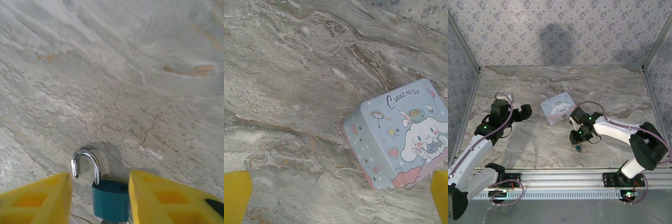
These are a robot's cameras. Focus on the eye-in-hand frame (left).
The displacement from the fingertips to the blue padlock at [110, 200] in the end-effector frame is 1 centimeter right, 3 centimeters down and 1 centimeter forward.
